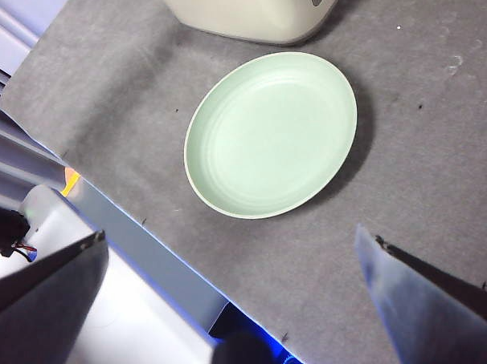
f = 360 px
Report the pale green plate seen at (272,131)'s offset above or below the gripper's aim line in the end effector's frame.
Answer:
down by 1.2 in
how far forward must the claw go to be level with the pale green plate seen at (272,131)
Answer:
about 10.7 in
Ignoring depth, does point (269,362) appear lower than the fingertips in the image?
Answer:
yes
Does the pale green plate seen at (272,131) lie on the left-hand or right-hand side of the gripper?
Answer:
right
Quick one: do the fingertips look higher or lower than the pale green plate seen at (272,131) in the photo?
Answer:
lower
